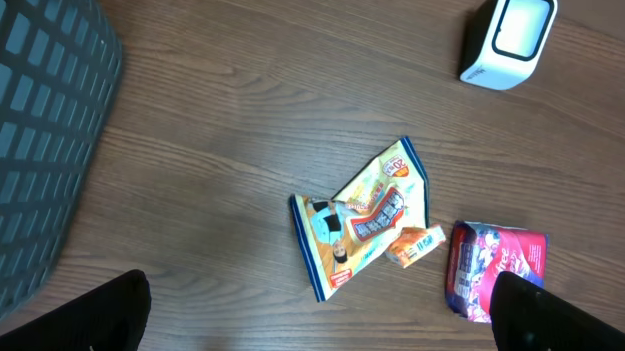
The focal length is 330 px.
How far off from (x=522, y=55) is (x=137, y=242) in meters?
0.582

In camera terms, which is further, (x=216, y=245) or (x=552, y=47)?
(x=552, y=47)

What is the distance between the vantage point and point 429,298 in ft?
1.583

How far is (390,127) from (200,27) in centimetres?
30.3

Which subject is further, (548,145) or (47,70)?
(548,145)

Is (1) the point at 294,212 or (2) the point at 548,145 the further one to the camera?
(2) the point at 548,145

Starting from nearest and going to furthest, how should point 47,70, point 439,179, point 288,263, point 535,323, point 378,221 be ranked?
point 535,323
point 47,70
point 378,221
point 288,263
point 439,179

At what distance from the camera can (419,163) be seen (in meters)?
0.464

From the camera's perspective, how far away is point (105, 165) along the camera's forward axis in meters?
0.419

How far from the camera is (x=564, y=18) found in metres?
0.539

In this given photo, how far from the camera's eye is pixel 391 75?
48.7cm

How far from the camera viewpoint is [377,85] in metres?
0.483

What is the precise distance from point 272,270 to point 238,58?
297 millimetres

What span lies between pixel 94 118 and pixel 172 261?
0.200 meters

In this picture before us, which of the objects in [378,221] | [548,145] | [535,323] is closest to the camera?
[535,323]

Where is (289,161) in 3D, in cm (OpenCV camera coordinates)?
(-3.2, -2.0, 45.7)

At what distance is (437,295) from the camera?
0.485 meters

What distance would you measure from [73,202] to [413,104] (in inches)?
18.80

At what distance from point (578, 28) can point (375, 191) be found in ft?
1.531

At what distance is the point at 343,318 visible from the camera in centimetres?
46.1

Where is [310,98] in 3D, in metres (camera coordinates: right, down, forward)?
(-0.003, -0.110, 0.466)

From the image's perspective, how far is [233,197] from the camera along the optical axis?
1.454 feet

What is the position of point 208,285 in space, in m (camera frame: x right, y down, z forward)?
(-0.139, 0.147, 0.434)
